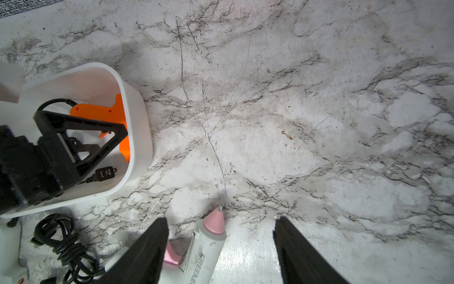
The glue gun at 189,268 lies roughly 15.5 centimetres from the fingertips.
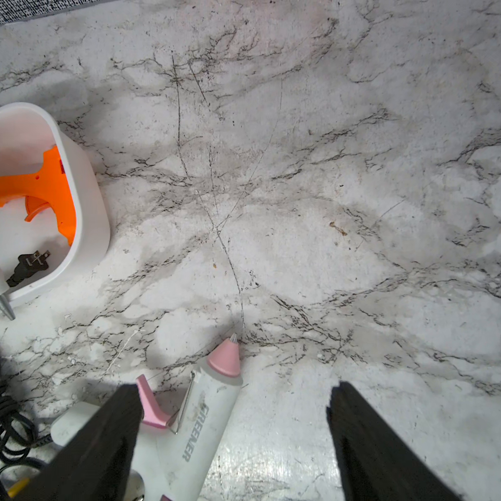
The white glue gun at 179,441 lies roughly 17.2 centimetres from the fingertips.
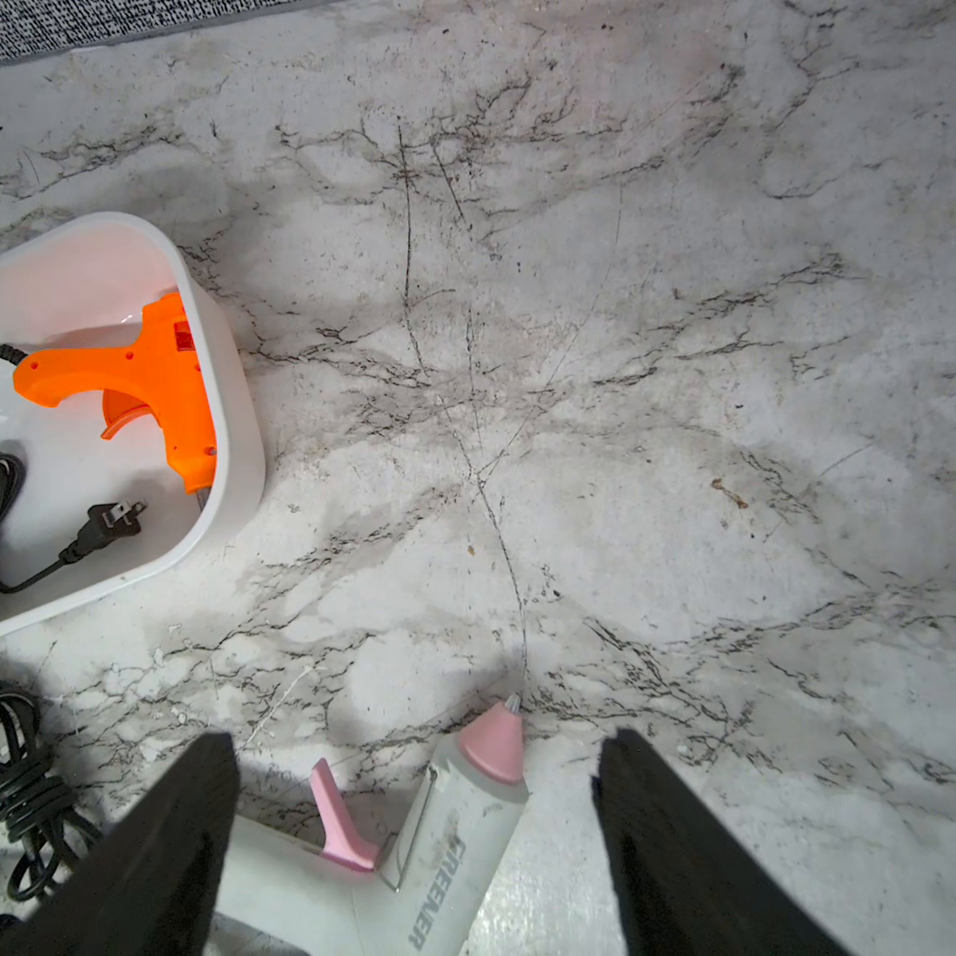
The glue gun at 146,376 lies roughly 25.4 centimetres from the fingertips.
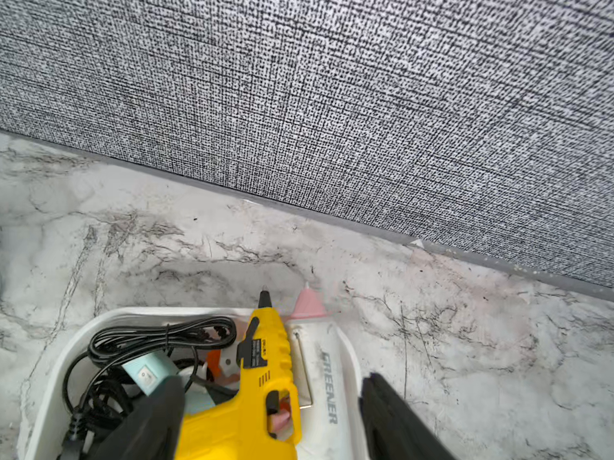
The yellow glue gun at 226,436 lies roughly 9.4 centimetres from the fingertips.
